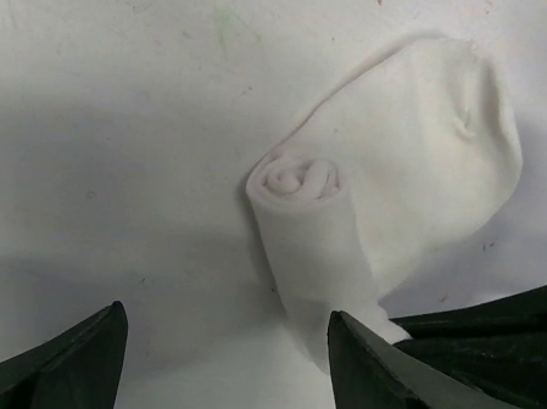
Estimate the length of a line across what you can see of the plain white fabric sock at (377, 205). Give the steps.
Real span ≈ 12.3 cm
Edges: (281, 300), (503, 84)
Span in pixels = √((503 − 281)² + (300 − 84)²) = 310 px
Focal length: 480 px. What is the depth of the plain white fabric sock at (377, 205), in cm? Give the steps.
Depth = focal length × real span ÷ span in pixels = 480 × 12.3 ÷ 310 = 19.0 cm
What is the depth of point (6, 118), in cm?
12.6
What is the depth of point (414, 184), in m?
0.188
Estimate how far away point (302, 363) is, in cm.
21.0
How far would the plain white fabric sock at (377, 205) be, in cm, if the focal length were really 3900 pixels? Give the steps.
Depth = focal length × real span ÷ span in pixels = 3900 × 12.3 ÷ 310 = 154.7 cm
